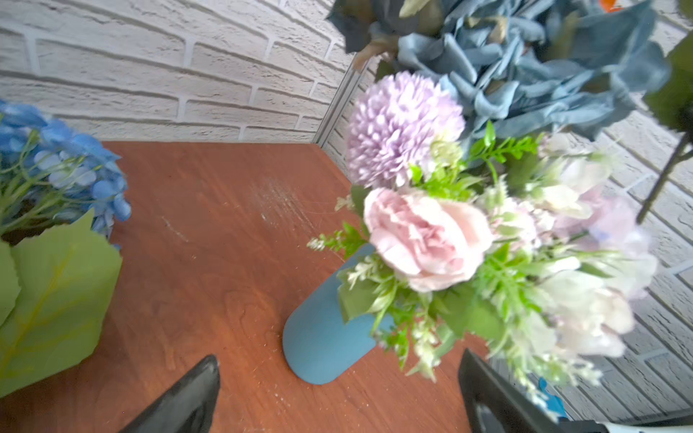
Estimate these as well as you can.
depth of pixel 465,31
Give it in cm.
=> 14.9 cm
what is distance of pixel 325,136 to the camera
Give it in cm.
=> 79.5 cm
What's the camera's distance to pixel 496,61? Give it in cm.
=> 14.7 cm
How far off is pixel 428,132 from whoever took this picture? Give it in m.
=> 0.132 m
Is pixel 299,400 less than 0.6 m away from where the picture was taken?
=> Yes
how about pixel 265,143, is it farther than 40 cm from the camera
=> Yes
